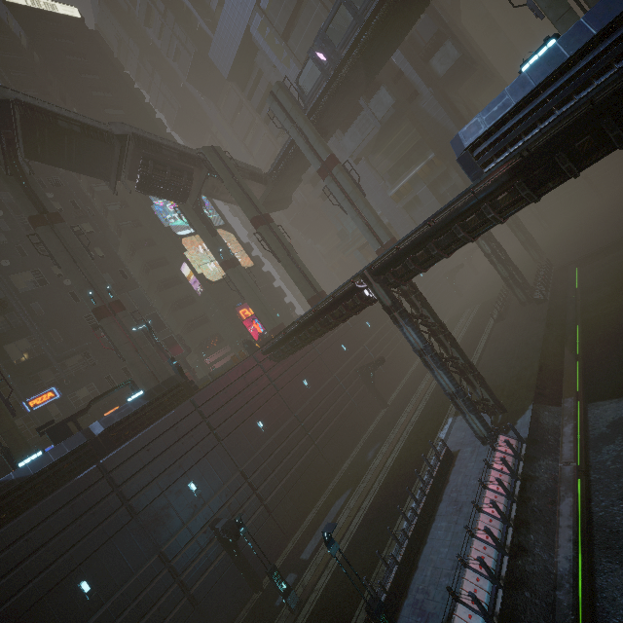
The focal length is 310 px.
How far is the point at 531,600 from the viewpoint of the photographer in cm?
1065

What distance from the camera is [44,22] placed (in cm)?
4106

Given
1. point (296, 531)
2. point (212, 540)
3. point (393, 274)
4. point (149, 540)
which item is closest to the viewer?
point (393, 274)

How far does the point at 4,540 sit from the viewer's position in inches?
566

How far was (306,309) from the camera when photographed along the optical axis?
74.4m

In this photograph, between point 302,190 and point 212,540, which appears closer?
point 212,540

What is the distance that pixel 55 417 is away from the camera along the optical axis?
25.9 meters

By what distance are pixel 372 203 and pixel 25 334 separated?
41.5 m

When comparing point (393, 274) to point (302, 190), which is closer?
point (393, 274)

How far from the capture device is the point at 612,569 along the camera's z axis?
1034cm

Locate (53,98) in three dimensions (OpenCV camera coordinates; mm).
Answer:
(-33525, -27590, 40406)

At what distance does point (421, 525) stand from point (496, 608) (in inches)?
185

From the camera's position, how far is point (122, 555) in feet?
54.2

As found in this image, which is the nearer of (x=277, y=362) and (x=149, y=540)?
(x=149, y=540)

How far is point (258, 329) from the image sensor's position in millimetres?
39688

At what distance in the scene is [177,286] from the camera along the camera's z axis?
39.1 metres

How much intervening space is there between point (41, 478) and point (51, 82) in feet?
160

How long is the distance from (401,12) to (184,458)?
3505cm

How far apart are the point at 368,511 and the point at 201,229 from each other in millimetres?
30002

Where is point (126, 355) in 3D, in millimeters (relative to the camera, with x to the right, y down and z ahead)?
(-14567, 3479, 24469)

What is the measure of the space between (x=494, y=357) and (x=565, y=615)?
754 inches

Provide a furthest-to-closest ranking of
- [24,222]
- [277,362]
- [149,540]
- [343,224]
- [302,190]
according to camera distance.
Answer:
[302,190], [343,224], [24,222], [277,362], [149,540]

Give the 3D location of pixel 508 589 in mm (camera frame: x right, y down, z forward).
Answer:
(6872, 9689, 10859)
